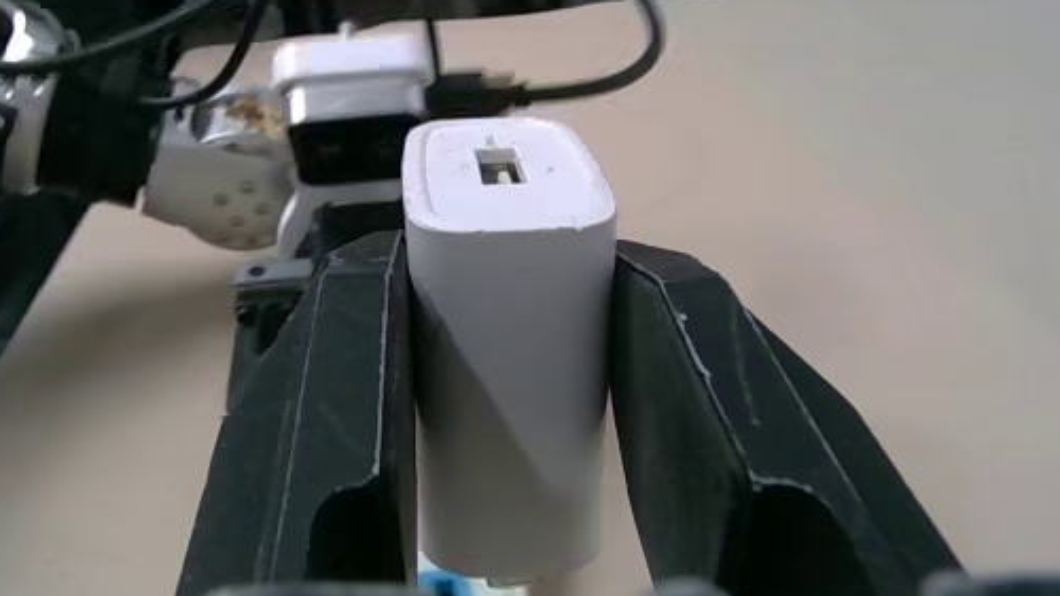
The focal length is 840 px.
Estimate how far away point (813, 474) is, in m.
0.061
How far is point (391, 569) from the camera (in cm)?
6.3
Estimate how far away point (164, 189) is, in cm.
33.5
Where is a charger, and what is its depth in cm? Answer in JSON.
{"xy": [507, 304], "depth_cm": 8.5}
